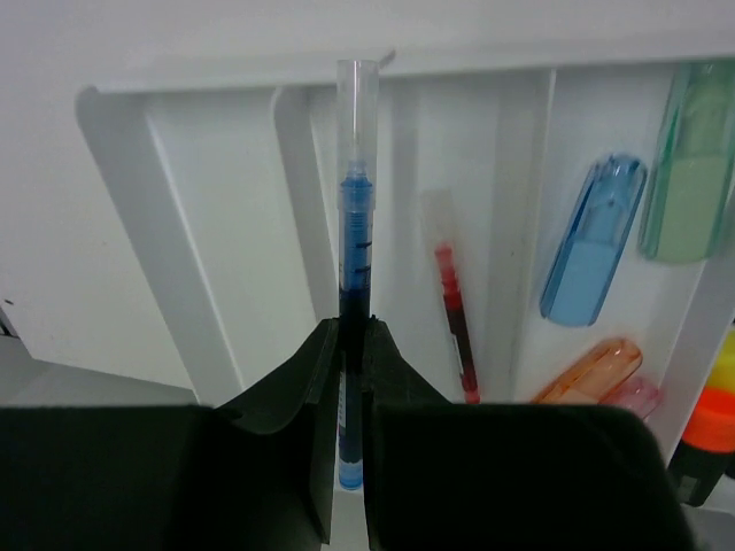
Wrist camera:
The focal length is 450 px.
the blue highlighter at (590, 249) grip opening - 1.0 inches.
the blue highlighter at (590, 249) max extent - 3.3 inches.
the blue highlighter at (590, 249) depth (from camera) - 7.8 inches.
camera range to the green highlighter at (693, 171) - 6.8 inches.
